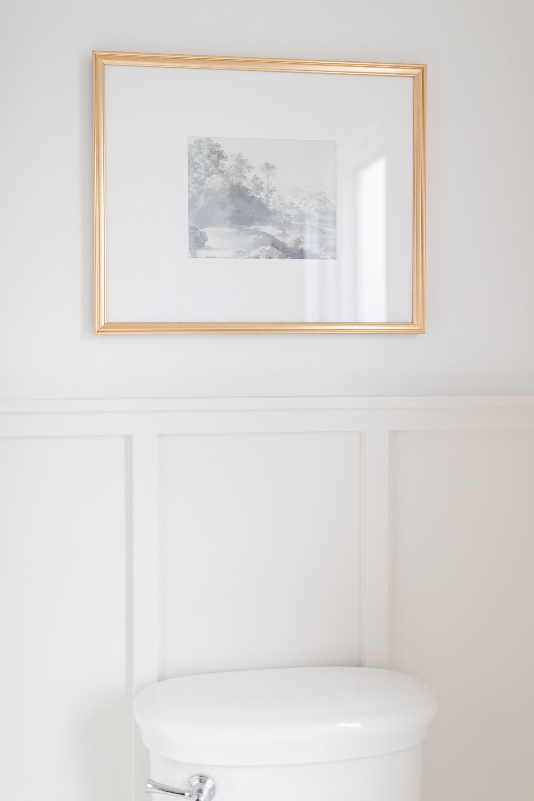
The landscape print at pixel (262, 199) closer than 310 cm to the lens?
Yes.
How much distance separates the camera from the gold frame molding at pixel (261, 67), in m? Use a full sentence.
The gold frame molding at pixel (261, 67) appears at a camera distance of 1.541 m.
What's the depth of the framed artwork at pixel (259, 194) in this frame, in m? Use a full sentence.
Relative to the camera, the framed artwork at pixel (259, 194) sits at a depth of 1.553 m.
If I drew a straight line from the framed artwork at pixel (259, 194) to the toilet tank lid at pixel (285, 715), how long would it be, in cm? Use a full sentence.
A straight line from the framed artwork at pixel (259, 194) to the toilet tank lid at pixel (285, 715) would be 82.5 cm long.
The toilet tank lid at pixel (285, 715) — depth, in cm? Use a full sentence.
The toilet tank lid at pixel (285, 715) sits 139.0 cm from the camera.
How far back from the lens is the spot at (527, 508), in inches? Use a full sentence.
In camera coordinates, the spot at (527, 508) has a depth of 64.0 in.
